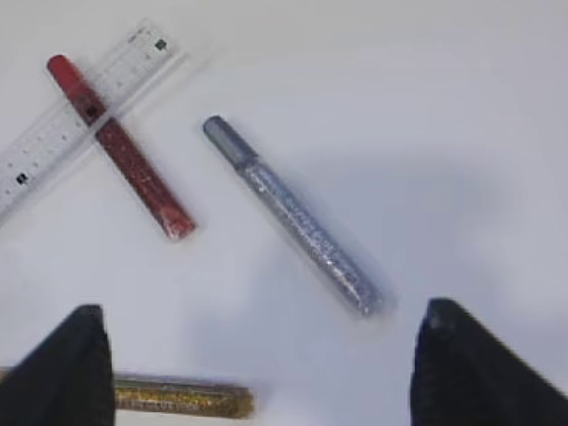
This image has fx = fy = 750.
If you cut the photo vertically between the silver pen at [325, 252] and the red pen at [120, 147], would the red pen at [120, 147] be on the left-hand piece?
Yes.
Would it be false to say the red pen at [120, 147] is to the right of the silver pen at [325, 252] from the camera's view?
Yes.
